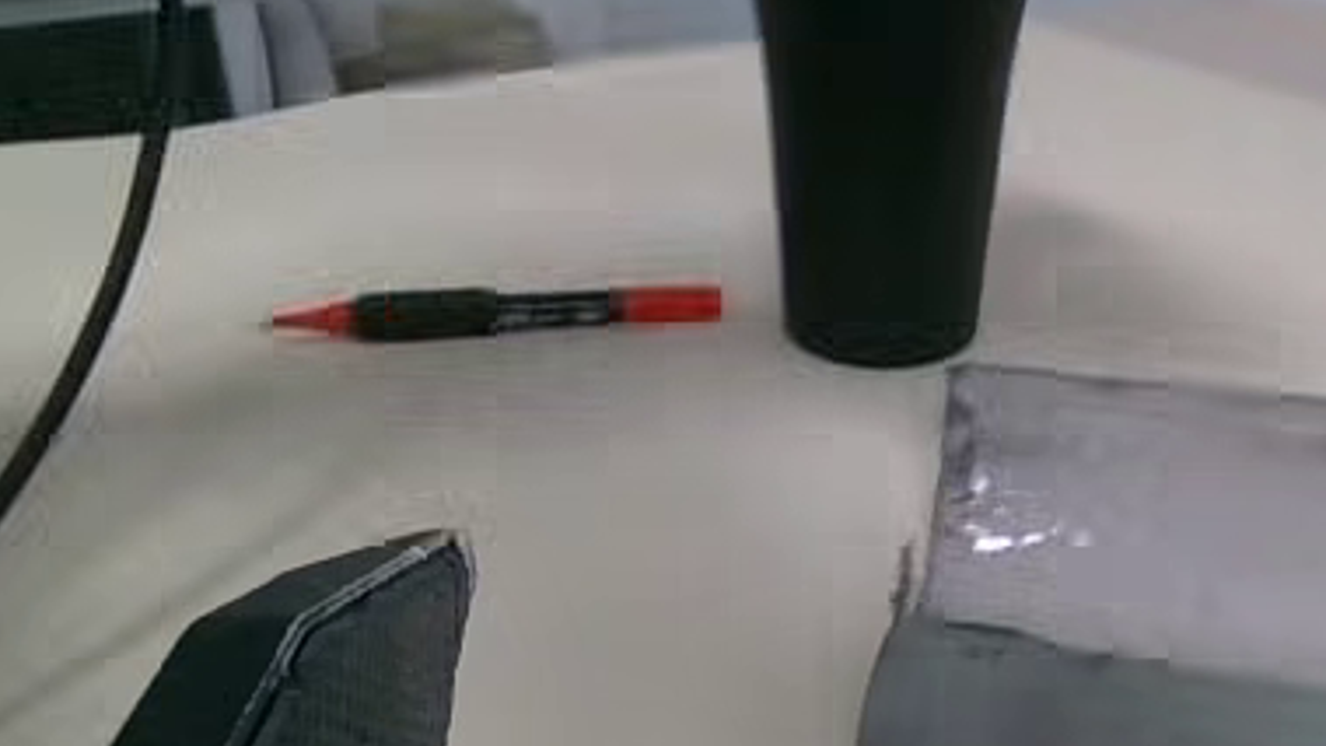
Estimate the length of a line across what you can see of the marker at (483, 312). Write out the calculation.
Real size ≈ 13.8 cm
Edge pixels: (267, 322), (722, 303)
Size in the image = √((722 - 267)² + (322 - 303)²) = 455 px
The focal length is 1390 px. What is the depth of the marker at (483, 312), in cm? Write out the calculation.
Depth = focal length · real size / size in the image = 1390 · 13.8 / 455 = 42.2 cm
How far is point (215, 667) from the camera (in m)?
0.072
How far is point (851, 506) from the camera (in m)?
0.337
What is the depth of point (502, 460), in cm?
35.5
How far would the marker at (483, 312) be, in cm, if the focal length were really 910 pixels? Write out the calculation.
Depth = focal length · real size / size in the image = 910 · 13.8 / 455 = 27.6 cm
